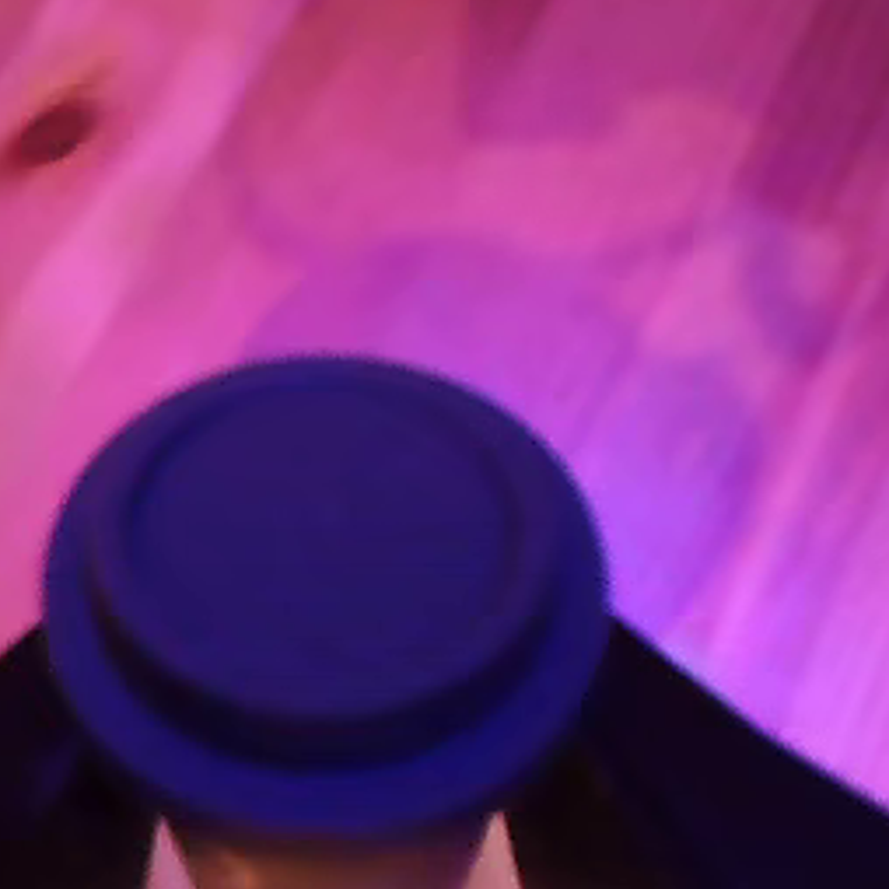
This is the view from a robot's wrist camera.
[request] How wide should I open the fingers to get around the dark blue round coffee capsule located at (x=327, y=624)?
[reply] Roughly 3.1 cm
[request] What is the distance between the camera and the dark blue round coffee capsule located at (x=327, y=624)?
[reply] Roughly 8.2 cm
